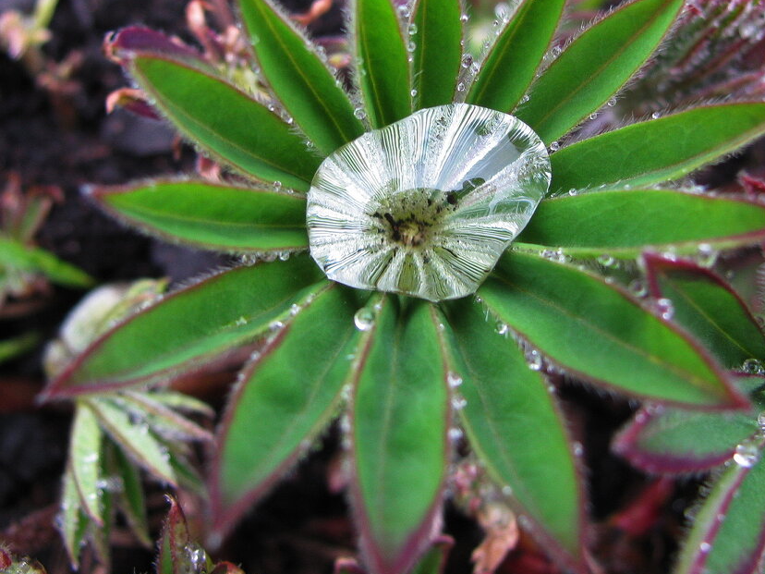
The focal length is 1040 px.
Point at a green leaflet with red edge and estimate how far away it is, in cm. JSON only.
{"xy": [516, 430], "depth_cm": 7.7}
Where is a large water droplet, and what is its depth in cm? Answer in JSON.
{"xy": [425, 201], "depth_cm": 8.9}
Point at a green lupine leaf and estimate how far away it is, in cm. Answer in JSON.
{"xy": [650, 221], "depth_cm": 7.9}
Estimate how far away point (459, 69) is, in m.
0.090
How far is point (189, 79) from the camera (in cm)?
8.2
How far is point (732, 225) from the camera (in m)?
0.074
